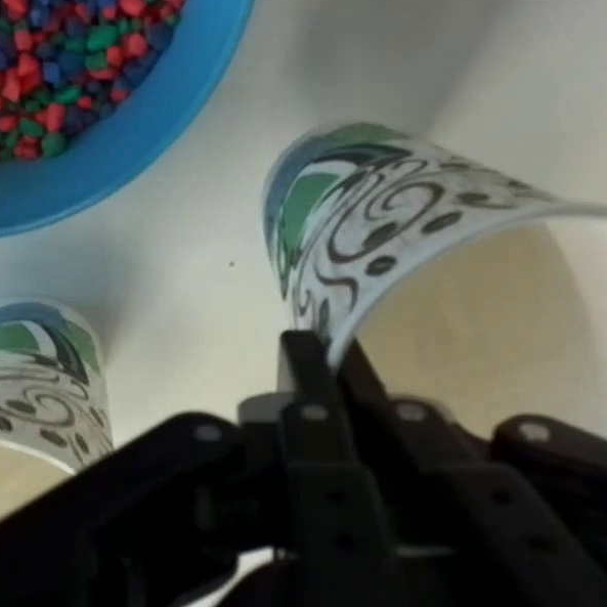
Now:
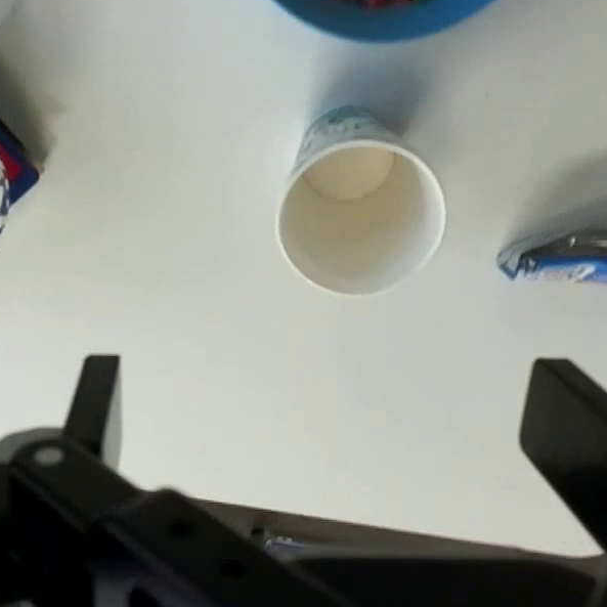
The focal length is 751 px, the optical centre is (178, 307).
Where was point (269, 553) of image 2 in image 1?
on the gripper
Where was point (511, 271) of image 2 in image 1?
hidden
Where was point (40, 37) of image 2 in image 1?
out of view
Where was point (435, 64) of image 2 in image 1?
[139, 230]
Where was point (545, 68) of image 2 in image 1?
hidden
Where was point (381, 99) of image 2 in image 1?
[70, 286]
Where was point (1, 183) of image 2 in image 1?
out of view
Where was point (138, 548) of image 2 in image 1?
on the gripper
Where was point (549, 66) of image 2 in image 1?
hidden
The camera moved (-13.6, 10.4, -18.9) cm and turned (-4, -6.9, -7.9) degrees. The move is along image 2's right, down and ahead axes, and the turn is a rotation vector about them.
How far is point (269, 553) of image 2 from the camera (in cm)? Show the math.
In image 1: it moves with the camera, so can't triangulate
Depth ≈ 8.7 cm
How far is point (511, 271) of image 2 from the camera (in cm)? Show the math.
In image 1: hidden, so can't triangulate
Depth ≈ 49.7 cm
